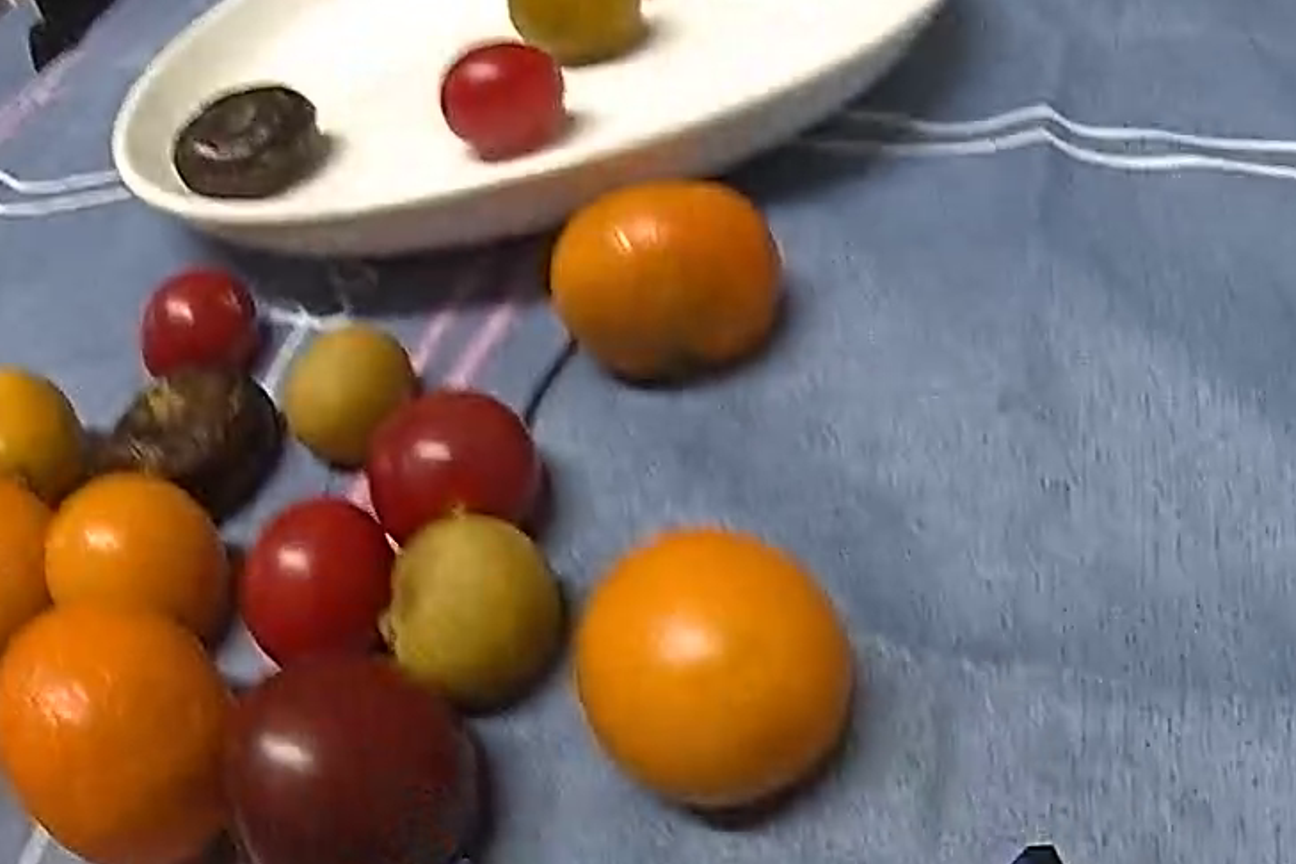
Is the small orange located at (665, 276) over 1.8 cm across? yep
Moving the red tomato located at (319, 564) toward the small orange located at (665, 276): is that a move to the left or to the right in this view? right
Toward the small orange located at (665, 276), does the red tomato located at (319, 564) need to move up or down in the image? up
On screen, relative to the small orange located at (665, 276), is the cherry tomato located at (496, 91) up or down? up
